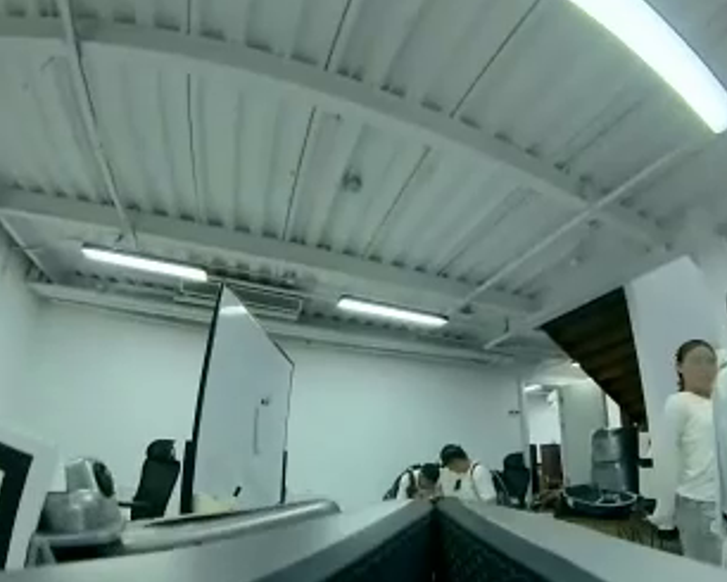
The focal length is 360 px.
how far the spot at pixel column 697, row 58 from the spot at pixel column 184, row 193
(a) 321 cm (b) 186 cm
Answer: (a)
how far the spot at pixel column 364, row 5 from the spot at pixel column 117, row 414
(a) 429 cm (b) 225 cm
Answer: (a)
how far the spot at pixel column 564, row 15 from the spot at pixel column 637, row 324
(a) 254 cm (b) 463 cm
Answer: (a)
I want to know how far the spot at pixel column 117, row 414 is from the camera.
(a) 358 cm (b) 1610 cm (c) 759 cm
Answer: (a)
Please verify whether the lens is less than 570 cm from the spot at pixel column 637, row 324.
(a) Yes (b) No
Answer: (a)
